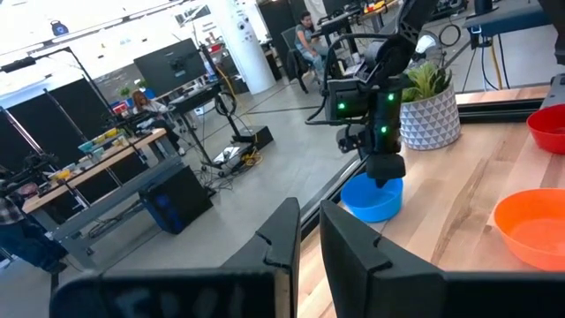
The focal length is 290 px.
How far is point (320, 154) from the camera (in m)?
3.16
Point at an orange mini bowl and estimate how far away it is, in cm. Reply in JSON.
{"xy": [531, 211], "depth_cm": 39.8}
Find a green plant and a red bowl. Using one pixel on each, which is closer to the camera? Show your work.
Green plant: pixel (428, 76), depth: about 61.9 cm
Red bowl: pixel (546, 120), depth: about 54.5 cm
Comparison: 54.5 < 61.9
Answer: red bowl
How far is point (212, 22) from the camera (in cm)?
538.0
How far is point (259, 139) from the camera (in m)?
3.95
